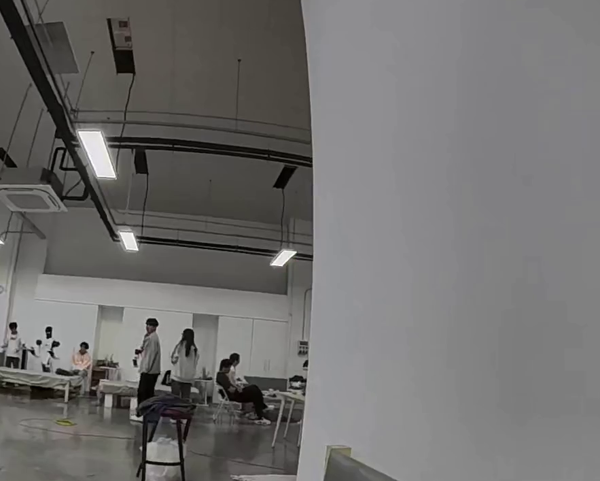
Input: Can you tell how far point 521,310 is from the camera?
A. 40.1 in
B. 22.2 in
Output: B.
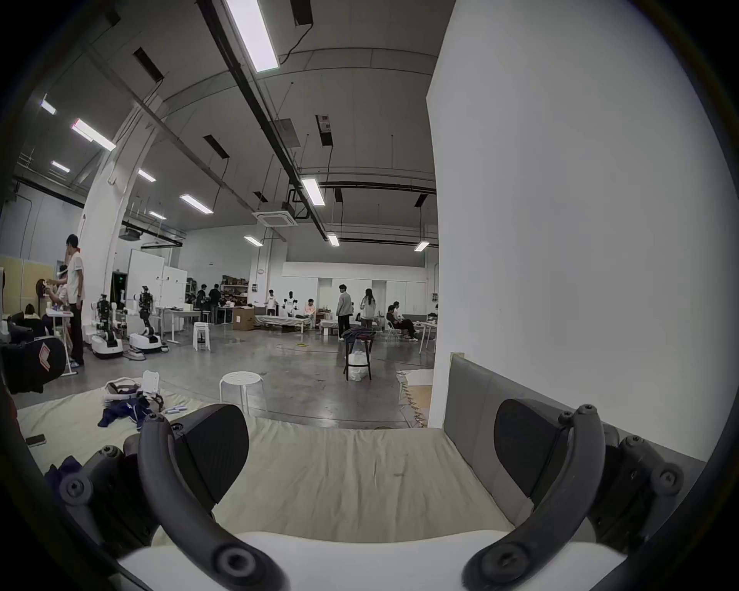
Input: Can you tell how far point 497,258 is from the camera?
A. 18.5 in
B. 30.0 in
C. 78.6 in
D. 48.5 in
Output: B.
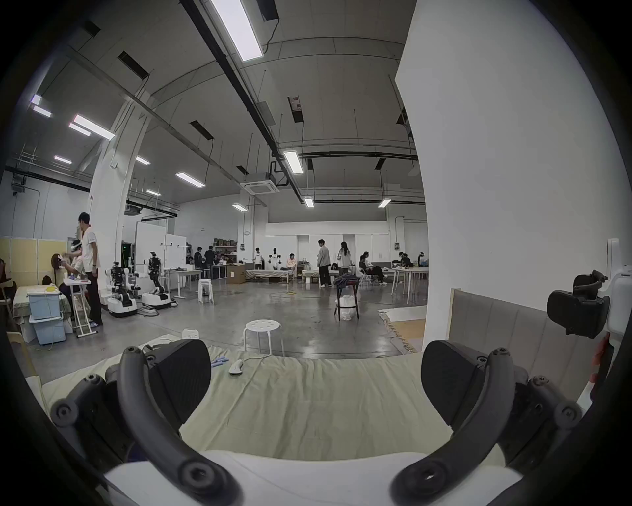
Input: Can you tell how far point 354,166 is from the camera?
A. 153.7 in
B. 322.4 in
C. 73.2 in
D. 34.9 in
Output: B.
